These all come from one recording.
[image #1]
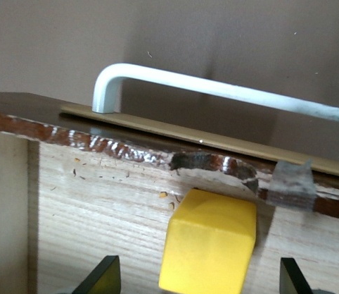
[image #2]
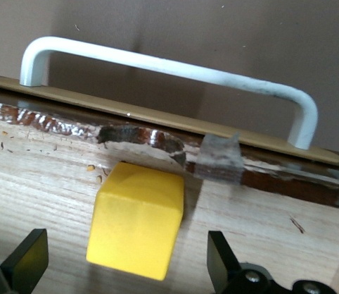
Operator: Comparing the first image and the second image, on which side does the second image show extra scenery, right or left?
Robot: Right
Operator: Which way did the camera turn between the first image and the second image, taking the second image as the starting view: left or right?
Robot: Left
